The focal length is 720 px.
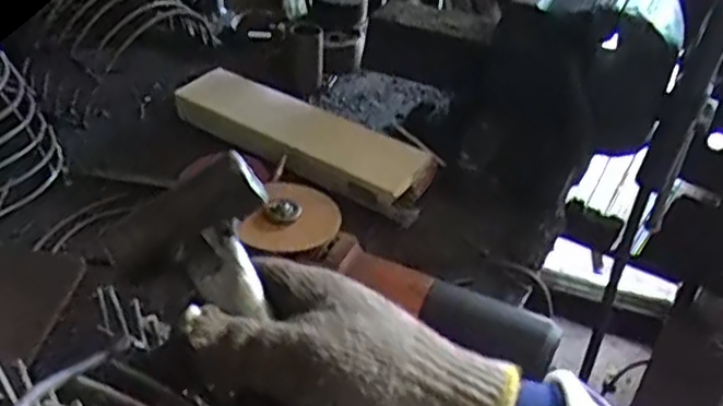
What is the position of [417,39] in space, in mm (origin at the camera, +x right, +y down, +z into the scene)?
(63, -182, 805)

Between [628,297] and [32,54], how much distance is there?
1.498 metres

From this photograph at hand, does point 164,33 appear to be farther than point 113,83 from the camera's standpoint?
Yes

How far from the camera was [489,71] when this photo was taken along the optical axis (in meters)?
0.772

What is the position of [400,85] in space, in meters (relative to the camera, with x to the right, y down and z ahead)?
(0.049, -0.149, 0.915)

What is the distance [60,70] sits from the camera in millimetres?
803

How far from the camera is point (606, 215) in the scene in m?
1.558

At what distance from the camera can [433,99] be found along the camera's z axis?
86.5 centimetres

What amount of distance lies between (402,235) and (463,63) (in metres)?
0.205

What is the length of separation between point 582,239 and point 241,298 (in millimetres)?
1397

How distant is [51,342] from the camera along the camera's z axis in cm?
57.0

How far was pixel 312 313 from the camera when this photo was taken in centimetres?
29.3

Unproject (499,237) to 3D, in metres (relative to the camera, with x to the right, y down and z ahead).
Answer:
(0.132, 0.033, 0.689)

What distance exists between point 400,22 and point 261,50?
0.290 meters

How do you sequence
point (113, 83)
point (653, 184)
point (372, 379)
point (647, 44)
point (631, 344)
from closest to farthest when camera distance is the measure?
point (372, 379)
point (647, 44)
point (653, 184)
point (113, 83)
point (631, 344)

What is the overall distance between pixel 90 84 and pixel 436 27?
1.287 ft

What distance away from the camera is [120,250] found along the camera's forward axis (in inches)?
12.23

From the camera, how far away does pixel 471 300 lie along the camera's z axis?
0.560 m

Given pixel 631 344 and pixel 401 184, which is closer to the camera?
pixel 401 184

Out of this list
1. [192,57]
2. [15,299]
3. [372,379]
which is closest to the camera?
[372,379]

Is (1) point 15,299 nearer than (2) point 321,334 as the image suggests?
No

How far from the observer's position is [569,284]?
1.848 metres

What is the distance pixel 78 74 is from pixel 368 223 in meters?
0.370
